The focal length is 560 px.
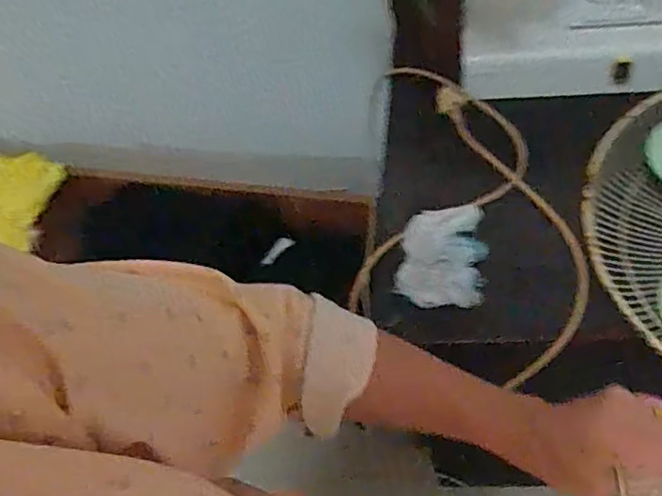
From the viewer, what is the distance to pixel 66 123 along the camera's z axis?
1.224 metres

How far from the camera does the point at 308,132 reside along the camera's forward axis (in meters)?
1.140

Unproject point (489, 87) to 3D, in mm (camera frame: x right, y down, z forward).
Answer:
(216, -209, 755)

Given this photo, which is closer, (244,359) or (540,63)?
(244,359)

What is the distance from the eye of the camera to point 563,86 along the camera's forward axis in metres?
0.734

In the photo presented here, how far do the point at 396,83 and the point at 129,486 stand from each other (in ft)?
2.279

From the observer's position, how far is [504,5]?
0.712 metres

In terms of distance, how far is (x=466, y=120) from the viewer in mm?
731

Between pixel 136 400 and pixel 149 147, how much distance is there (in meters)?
1.037

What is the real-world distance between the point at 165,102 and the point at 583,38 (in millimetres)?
743

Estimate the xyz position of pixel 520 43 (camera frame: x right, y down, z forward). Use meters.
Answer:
(0.245, -0.256, 0.721)

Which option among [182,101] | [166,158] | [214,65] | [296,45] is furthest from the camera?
[166,158]

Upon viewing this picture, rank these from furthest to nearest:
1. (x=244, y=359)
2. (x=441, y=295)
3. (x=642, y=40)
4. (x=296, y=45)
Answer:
(x=296, y=45), (x=642, y=40), (x=441, y=295), (x=244, y=359)

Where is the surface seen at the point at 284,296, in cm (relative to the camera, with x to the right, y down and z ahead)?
(-2.6, 3.3, 36.9)

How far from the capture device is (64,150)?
127.9 centimetres

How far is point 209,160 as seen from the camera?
1.246m

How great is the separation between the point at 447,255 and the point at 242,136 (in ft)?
2.319

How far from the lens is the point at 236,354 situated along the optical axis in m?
0.326

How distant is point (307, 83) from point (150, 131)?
0.359 meters

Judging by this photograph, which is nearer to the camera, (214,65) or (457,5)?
(457,5)

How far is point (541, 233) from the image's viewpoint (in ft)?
1.905

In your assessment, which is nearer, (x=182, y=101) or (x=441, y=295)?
(x=441, y=295)
